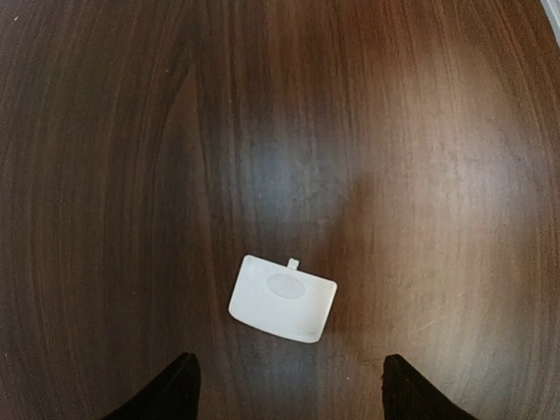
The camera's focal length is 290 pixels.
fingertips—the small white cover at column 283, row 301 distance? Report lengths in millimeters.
52
